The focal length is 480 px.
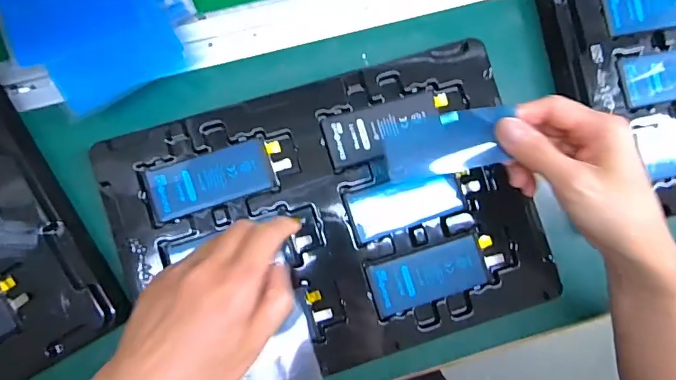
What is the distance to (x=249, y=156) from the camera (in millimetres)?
390

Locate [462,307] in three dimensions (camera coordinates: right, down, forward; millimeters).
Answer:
(102, 96, 386)

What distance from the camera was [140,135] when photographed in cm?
38.6

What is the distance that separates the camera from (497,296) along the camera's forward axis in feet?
1.262

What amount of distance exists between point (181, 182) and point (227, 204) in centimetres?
4.1

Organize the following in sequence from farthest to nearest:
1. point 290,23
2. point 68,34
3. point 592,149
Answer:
point 290,23
point 68,34
point 592,149

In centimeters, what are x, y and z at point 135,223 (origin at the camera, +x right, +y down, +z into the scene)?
(-15.9, 2.6, 37.7)

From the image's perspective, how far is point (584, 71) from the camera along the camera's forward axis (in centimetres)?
39.0

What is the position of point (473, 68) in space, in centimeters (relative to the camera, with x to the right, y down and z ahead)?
(11.5, -10.3, 40.2)

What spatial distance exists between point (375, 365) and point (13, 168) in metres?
0.320

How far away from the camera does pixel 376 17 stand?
420mm

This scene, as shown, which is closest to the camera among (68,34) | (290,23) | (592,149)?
(592,149)

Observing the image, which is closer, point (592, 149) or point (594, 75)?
point (592, 149)

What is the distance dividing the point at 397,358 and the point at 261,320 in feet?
0.522

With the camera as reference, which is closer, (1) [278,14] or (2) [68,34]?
(2) [68,34]

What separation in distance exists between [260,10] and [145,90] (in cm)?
12.1

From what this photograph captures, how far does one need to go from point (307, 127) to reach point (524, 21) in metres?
0.222

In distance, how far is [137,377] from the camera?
0.803 feet

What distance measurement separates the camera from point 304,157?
392 mm

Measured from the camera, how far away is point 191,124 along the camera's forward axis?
0.388 metres

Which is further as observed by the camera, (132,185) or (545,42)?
(545,42)

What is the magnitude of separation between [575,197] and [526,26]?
20.7 cm

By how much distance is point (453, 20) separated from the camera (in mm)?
425
